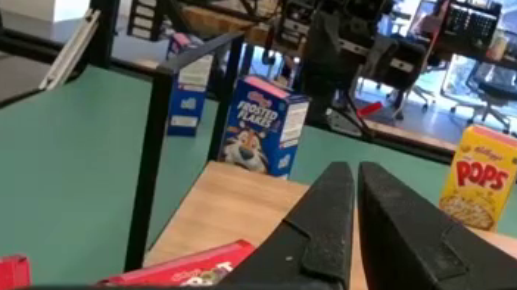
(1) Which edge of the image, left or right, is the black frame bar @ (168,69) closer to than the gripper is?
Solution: Left.
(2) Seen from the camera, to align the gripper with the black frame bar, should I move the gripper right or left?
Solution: Left.
